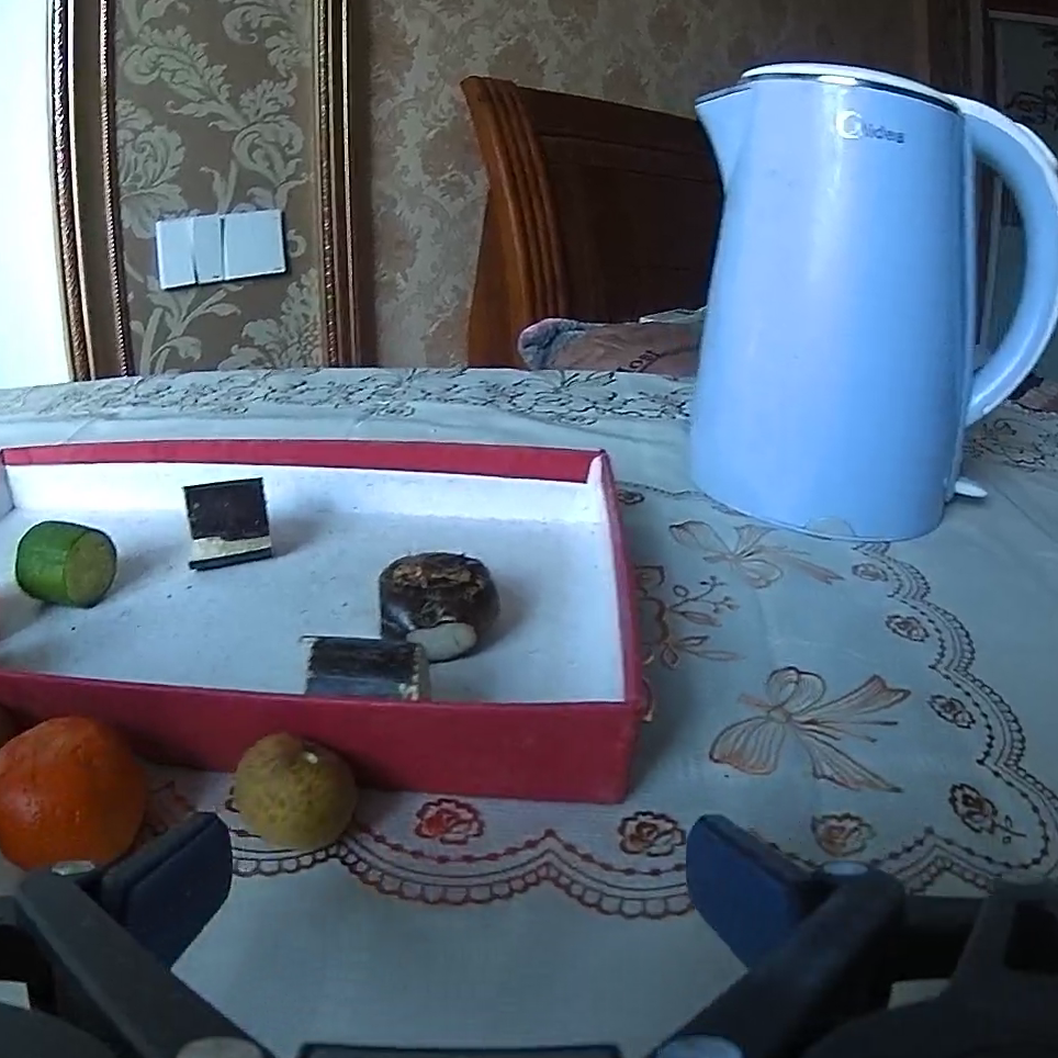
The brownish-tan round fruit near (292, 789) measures 0.031 m across.
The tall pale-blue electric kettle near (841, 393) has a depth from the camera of 0.350 m.
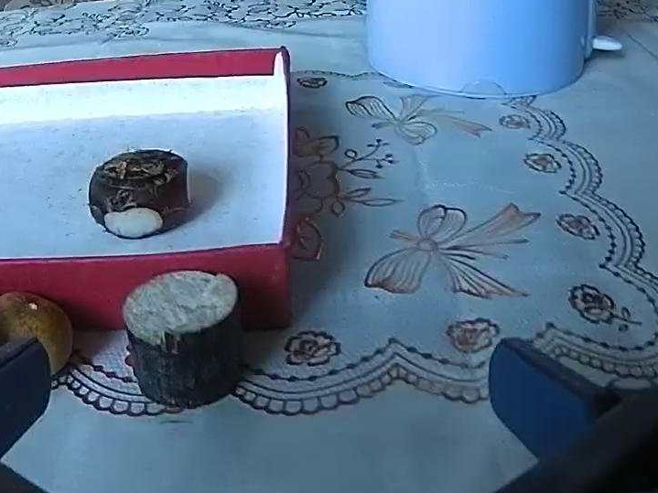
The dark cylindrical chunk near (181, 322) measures 0.032 m across.
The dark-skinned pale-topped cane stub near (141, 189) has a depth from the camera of 0.266 m.
